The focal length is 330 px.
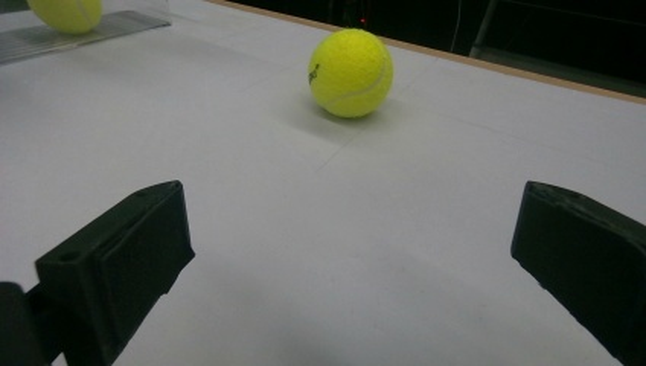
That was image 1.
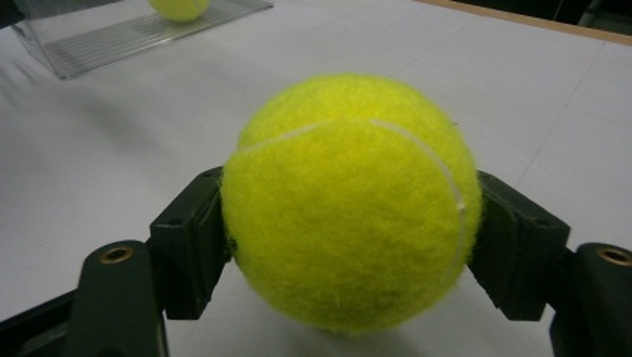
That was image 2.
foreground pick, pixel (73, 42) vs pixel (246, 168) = pixel (246, 168)
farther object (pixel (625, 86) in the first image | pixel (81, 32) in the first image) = pixel (625, 86) in the first image
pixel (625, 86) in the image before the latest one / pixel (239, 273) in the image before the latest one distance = 67.9in
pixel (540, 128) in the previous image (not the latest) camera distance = 11.2in
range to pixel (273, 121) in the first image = 10.3in
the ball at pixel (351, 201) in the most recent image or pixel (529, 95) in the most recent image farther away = pixel (529, 95) in the most recent image
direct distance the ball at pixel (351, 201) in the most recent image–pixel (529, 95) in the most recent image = 10.1in
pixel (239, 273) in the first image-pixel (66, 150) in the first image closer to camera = pixel (239, 273) in the first image
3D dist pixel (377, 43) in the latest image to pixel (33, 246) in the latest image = 11.9in
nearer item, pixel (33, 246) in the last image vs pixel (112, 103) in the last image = pixel (33, 246) in the last image
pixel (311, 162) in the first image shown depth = 8.8in
